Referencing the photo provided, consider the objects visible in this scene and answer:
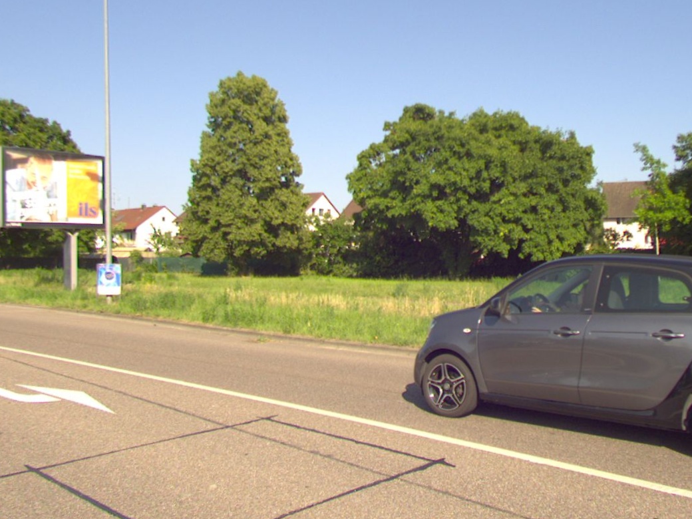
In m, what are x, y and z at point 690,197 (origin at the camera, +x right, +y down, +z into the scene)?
(19.92, -3.51, 37.13)

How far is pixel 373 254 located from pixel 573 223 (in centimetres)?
1761

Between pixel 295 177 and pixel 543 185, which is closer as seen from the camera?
pixel 543 185

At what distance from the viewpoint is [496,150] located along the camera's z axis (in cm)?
3584

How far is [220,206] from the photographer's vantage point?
154 feet

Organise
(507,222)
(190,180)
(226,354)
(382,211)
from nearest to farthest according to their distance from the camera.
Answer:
1. (226,354)
2. (382,211)
3. (507,222)
4. (190,180)

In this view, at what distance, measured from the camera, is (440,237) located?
140ft

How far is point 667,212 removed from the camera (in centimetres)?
3200

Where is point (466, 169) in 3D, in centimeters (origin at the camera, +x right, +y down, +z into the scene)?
(640, -462, 3459)

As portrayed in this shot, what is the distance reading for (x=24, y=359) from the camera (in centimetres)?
1050

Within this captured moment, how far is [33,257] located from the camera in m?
75.1

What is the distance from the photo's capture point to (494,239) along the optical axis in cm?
3978

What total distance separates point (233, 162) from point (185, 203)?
4919 millimetres

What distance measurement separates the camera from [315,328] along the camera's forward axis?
501 inches

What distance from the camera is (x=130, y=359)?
10.5 m

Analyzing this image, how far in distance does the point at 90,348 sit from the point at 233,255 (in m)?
42.4

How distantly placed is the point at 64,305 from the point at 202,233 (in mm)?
28390

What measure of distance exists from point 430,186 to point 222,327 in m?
22.4

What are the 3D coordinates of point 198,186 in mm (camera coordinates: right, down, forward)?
(-10424, -5043, 47934)

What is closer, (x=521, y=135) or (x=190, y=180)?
(x=521, y=135)

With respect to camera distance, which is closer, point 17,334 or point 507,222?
point 17,334

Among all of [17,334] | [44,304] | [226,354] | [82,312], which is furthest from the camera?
[44,304]

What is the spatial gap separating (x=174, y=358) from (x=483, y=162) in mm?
26792
